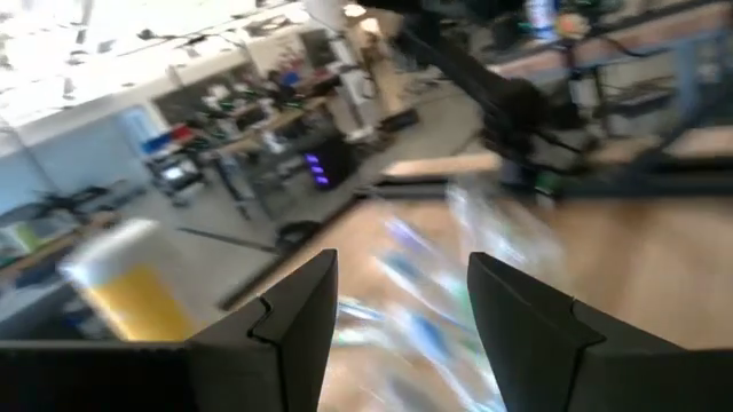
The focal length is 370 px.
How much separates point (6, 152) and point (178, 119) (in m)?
1.57

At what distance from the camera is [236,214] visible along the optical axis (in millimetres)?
4257

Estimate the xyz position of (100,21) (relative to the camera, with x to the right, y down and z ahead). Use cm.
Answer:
(-270.4, -188.8, 368.6)

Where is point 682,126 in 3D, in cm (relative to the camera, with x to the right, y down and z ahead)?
(33.6, -8.8, 39.4)

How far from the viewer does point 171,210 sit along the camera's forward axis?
15.339ft

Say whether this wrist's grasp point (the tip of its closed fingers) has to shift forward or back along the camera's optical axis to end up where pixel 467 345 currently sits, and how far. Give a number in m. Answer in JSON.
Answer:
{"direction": "forward", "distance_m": 0.265}

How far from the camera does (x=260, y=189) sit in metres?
3.72

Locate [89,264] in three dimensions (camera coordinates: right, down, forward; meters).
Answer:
(-0.317, 0.064, 0.416)

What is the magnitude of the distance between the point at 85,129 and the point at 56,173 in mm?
553

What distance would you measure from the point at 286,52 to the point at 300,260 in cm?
418.3

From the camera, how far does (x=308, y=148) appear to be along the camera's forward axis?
11.812ft

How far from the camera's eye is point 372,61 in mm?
4776

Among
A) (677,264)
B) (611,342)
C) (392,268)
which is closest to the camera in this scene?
(611,342)

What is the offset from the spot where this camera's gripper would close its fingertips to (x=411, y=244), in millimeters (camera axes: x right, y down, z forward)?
(58, 38, 481)

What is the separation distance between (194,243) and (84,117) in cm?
183.3

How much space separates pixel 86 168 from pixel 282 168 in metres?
2.26

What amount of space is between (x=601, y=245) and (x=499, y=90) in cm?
24.6

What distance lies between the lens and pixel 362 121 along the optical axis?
178.75 inches

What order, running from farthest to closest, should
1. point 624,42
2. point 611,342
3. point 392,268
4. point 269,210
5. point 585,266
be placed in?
point 269,210
point 624,42
point 392,268
point 585,266
point 611,342

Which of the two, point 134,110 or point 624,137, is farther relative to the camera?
point 134,110

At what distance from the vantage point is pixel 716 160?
0.43 metres

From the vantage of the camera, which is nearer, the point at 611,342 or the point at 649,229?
the point at 611,342

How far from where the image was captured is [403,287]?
49.9cm

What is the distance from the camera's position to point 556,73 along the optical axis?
4.608 ft

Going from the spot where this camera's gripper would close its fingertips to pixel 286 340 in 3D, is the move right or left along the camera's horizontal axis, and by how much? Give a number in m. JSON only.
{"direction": "left", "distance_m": 0.024}

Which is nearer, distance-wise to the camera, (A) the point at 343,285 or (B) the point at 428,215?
(A) the point at 343,285

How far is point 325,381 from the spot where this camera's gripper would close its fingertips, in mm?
349
